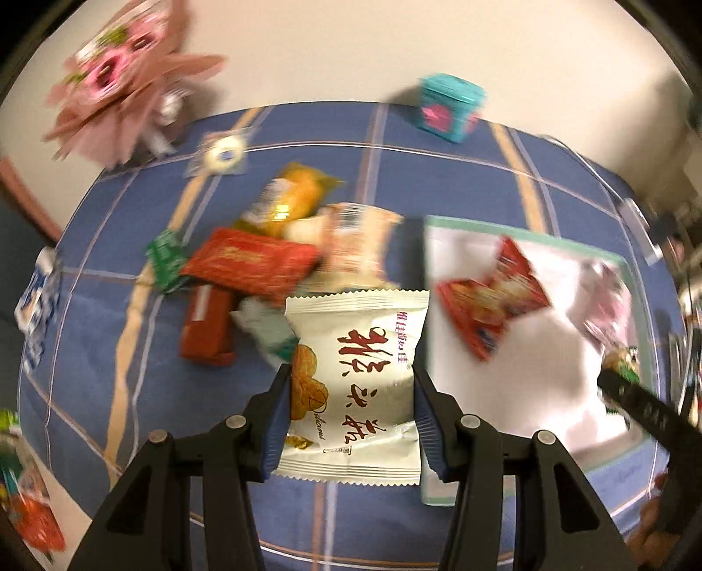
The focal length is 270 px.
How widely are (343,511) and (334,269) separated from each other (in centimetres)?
18.8

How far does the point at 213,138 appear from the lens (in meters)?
0.28

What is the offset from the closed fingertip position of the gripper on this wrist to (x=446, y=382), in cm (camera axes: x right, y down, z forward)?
(7.6, 2.9, 6.5)

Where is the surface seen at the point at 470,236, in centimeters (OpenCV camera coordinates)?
(11.7, -6.4, 23.8)

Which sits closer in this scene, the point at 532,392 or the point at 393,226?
the point at 532,392

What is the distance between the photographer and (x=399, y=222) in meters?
0.26

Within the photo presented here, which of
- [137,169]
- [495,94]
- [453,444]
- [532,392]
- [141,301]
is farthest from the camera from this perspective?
[137,169]

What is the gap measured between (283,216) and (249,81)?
36.2 centimetres

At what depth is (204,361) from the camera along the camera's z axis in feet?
0.64

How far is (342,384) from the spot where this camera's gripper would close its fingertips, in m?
0.03

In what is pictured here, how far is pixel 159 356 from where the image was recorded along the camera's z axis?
0.691 feet

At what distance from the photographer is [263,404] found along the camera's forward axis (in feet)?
0.28

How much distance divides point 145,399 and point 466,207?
0.39 meters

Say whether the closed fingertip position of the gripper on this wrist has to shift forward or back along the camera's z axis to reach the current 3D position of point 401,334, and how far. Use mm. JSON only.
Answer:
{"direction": "back", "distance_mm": 22}

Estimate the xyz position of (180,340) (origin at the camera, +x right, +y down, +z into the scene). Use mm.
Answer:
(-160, 36, 217)

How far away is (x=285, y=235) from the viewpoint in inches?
8.96

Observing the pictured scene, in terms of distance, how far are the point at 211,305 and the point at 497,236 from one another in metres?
0.27

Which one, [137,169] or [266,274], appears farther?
[137,169]

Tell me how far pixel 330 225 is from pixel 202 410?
0.19 m

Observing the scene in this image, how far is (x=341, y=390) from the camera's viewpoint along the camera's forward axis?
102 mm

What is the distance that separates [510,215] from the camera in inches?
10.32

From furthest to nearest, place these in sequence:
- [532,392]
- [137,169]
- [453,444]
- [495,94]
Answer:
[137,169]
[495,94]
[532,392]
[453,444]

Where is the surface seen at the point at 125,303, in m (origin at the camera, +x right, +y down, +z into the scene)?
(-0.262, 0.002, 0.234)

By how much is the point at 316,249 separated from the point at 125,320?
0.23 metres

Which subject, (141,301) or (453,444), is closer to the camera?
(453,444)

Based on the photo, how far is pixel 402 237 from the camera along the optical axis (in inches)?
9.96

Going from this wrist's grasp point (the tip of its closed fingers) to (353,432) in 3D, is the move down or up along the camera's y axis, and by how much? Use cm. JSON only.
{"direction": "down", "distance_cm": 1.9}
